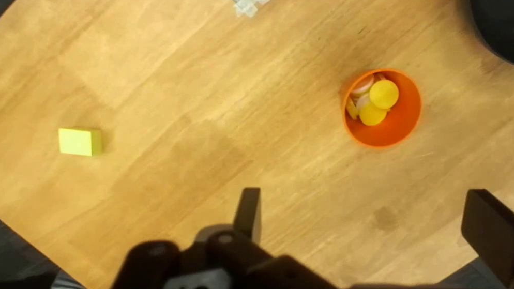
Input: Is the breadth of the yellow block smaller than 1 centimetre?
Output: nope
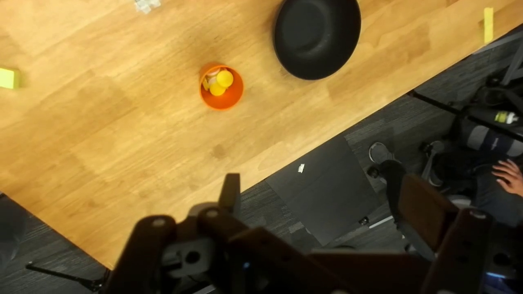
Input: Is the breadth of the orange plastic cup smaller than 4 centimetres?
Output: nope
